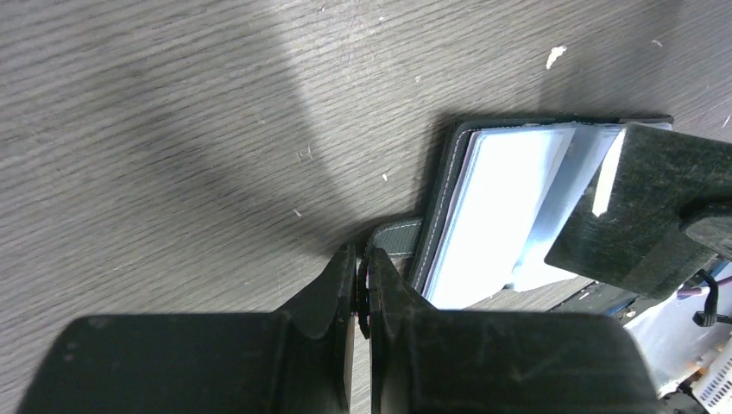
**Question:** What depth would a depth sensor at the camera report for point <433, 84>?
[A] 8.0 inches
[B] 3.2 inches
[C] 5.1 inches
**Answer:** [C] 5.1 inches

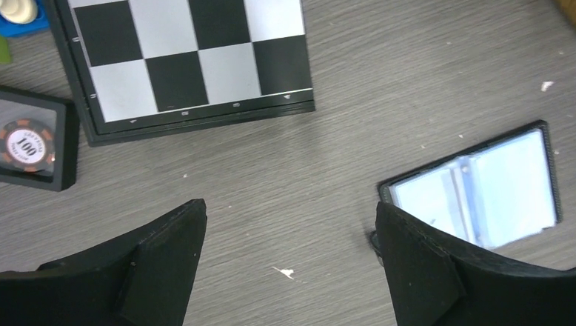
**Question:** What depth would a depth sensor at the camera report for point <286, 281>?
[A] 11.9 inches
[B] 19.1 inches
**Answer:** [A] 11.9 inches

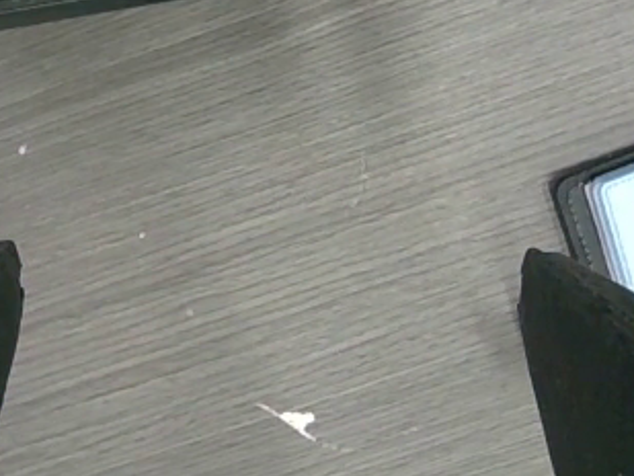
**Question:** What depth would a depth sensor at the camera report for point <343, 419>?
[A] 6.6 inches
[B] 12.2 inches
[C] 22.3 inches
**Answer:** [B] 12.2 inches

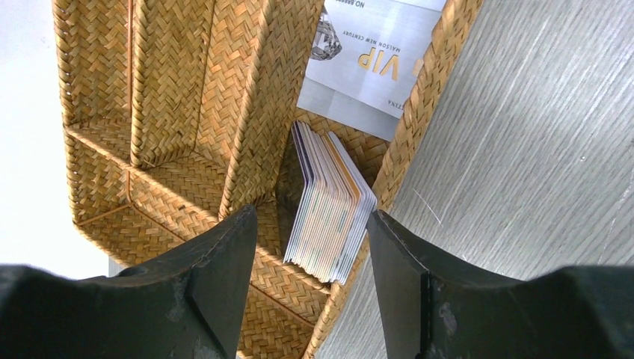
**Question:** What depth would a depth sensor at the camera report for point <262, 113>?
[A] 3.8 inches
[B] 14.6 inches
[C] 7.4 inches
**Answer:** [C] 7.4 inches

